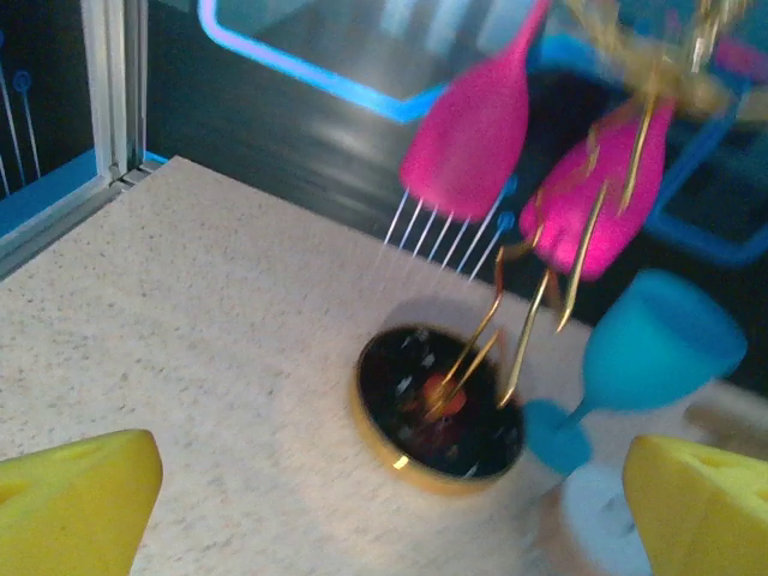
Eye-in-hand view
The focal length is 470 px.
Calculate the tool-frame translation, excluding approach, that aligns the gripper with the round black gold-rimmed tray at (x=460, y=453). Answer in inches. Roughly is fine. right 2; down 8
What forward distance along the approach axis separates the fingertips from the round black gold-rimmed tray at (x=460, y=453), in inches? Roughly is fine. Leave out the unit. 8
